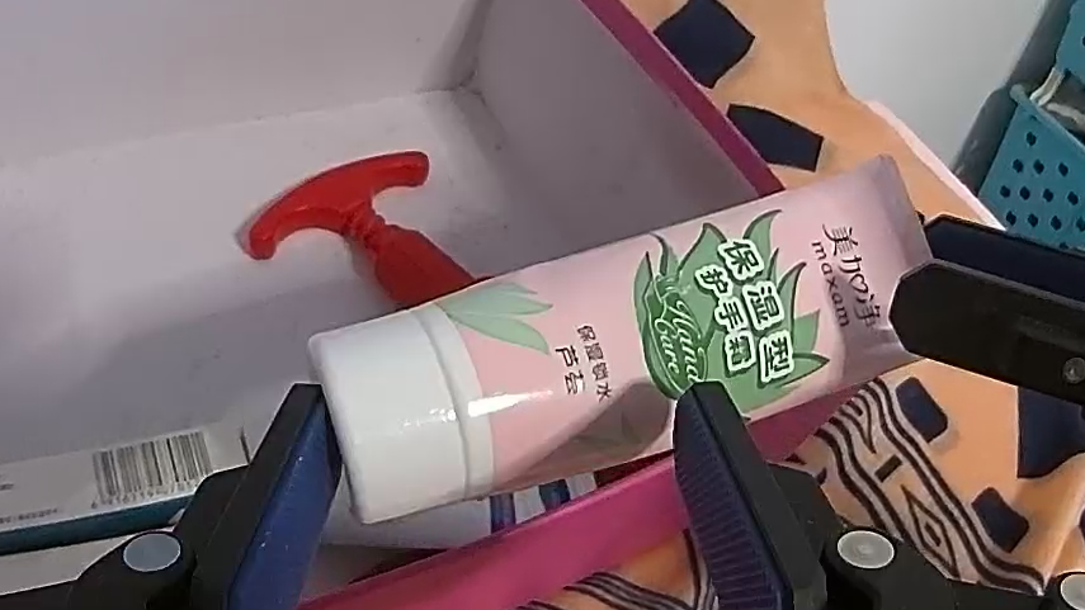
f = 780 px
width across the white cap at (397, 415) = 1.8 cm.
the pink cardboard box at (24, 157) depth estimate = 28.9 cm.
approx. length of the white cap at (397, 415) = 3.0 cm.
